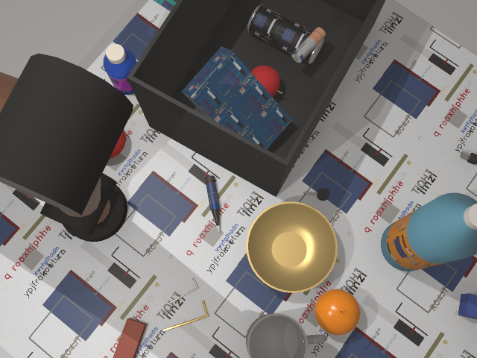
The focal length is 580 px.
Q1. distance from camera to the surface at 216,292?
1) 0.534 m
2) 0.969 m
A1. 2

Q2. Could you estimate how far the surface at 264,109 is from the camera?
1) 0.960 m
2) 0.625 m
3) 2.268 m
4) 1.476 m
A2. 1

Q3. What distance separates the surface at 288,89 from the camera?
1) 1.050 m
2) 3.365 m
3) 1.879 m
4) 0.586 m
A3. 1

